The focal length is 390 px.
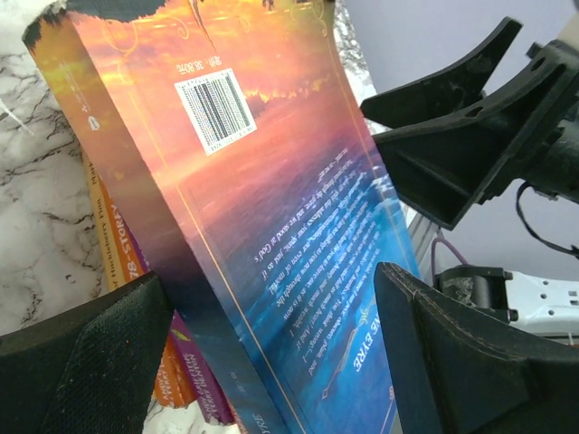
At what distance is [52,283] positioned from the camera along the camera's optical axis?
8.46 inches

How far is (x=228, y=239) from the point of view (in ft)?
0.41

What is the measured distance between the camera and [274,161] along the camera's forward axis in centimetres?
15.2

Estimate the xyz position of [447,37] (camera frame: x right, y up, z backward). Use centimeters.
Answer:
(25.4, 28.9, -62.7)

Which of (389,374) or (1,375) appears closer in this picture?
(1,375)

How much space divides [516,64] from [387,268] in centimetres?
61.6

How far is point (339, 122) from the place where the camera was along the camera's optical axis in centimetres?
20.2

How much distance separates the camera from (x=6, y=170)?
0.21 m

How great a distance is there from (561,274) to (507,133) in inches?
25.30

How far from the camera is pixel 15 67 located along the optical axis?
0.22m

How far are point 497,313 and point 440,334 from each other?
0.39m

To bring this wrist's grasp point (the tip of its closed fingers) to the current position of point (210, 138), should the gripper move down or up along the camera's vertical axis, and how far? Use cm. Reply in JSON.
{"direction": "up", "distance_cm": 4.5}

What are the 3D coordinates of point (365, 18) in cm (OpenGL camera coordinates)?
(13.0, 34.1, -67.1)

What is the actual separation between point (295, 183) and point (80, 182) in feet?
0.50

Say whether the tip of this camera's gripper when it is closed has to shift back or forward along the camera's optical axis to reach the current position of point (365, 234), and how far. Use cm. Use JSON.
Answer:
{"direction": "forward", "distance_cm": 5.4}

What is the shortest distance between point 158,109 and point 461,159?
166 millimetres

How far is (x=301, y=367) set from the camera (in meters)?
0.14

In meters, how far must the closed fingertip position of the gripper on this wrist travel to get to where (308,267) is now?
0.02

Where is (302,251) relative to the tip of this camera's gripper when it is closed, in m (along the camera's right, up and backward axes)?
(0.010, 0.006, -0.008)

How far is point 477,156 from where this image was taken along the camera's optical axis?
209mm

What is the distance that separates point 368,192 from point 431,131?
4.6cm

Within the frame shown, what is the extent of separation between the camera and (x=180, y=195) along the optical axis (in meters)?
0.11

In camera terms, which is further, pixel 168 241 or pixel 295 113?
pixel 295 113

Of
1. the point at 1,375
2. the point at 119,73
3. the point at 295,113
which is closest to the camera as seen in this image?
the point at 1,375

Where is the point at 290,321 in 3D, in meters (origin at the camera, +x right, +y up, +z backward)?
(0.000, -0.038, -0.144)

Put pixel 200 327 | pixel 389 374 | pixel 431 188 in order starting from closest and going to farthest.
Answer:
1. pixel 200 327
2. pixel 389 374
3. pixel 431 188

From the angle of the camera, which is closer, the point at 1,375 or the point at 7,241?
the point at 1,375
